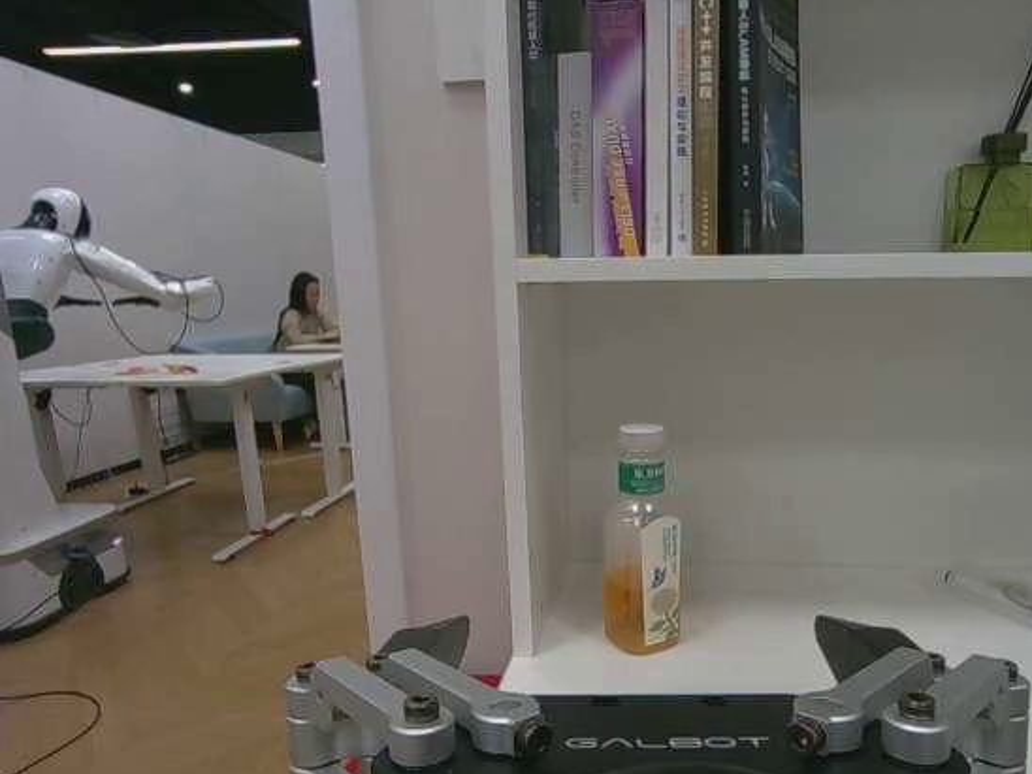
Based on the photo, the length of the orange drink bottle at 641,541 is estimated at 20.5 cm.
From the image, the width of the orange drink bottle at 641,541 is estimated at 7.0 cm.
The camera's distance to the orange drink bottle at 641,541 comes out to 63.7 cm.
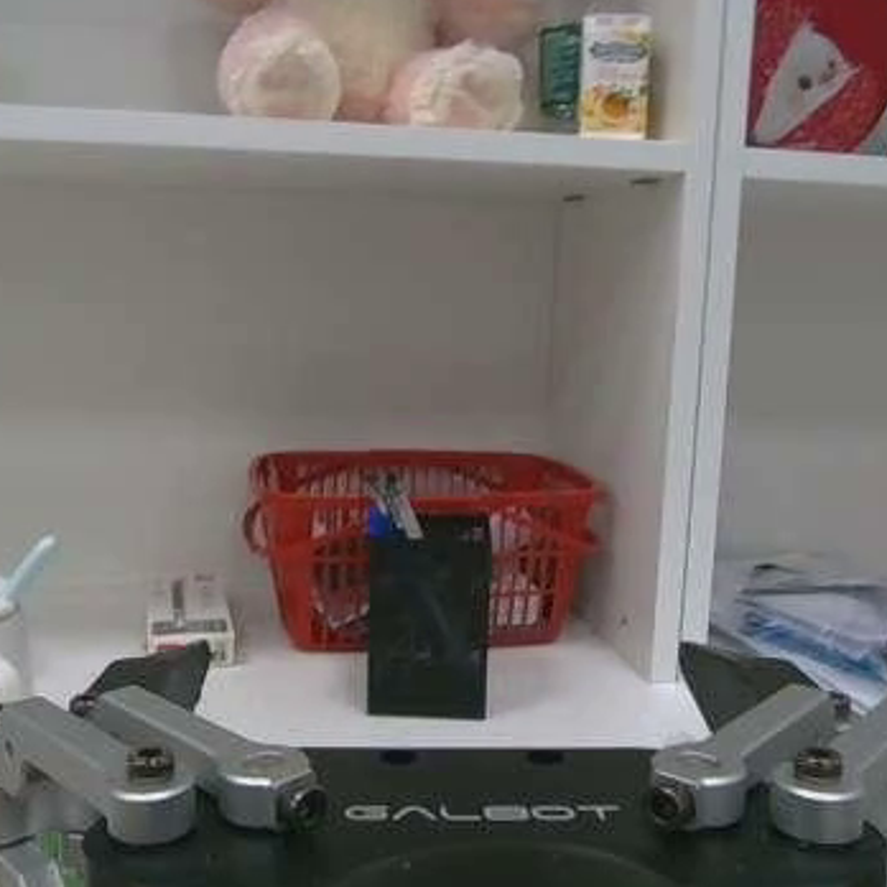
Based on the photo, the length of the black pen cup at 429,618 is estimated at 12.5 cm.
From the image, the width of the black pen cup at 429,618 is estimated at 6.9 cm.
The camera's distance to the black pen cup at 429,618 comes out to 57.7 cm.
